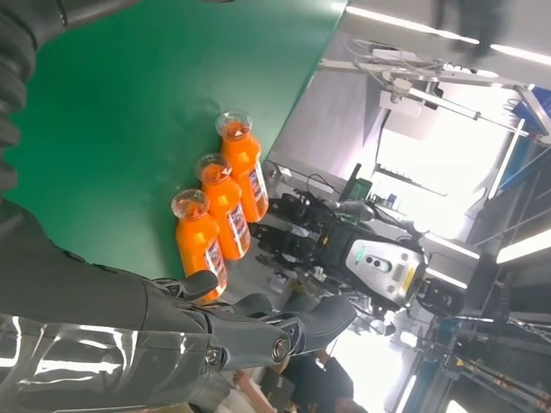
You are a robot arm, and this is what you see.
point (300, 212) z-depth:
1.7 metres
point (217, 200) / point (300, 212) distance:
1.1 metres
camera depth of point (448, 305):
1.6 metres
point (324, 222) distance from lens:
1.6 metres
